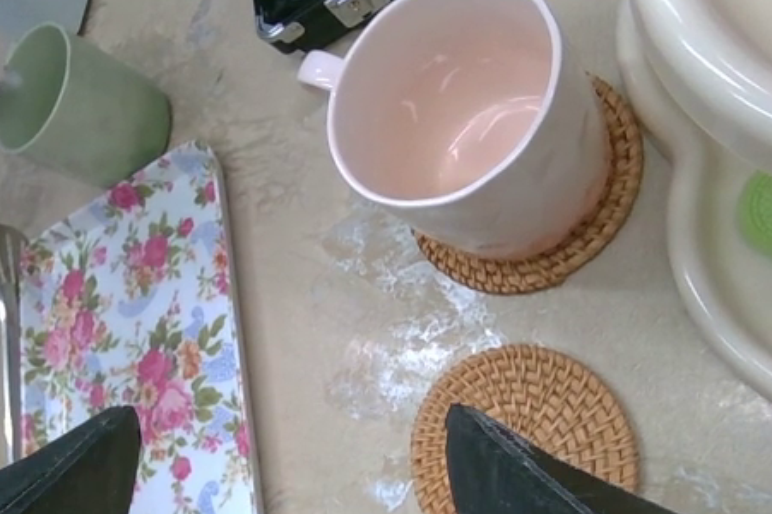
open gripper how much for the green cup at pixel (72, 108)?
7.9 cm or so.

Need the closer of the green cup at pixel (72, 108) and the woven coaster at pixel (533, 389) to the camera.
The woven coaster, it seems.

